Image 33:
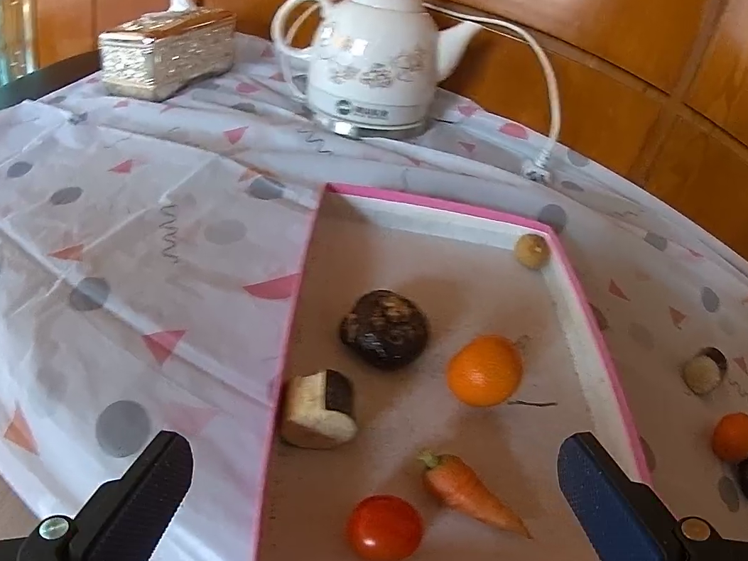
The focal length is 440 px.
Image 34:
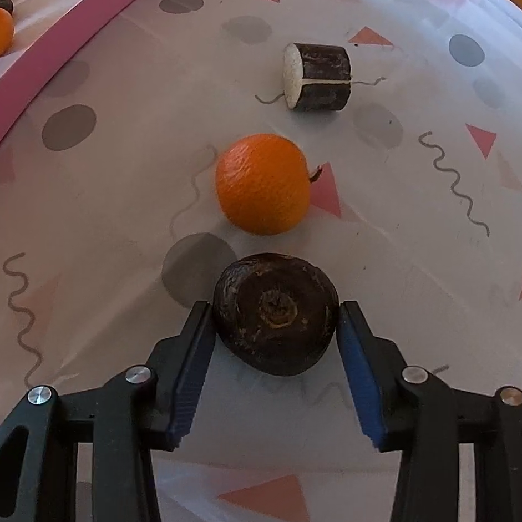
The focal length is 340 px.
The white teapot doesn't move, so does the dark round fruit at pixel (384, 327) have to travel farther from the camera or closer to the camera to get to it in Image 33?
farther
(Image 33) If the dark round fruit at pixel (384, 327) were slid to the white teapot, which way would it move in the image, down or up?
up
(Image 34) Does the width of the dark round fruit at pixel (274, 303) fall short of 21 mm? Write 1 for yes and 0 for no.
0
